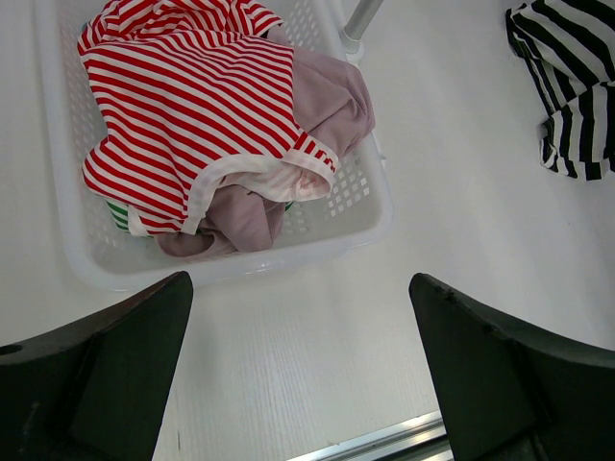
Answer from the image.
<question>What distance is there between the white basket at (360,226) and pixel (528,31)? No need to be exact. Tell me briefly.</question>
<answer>Estimated: 568 millimetres.</answer>
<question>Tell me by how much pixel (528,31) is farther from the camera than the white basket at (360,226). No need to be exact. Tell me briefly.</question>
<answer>It's 299 millimetres deeper.</answer>
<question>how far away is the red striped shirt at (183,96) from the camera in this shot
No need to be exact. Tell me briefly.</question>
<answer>That's 270 millimetres.</answer>
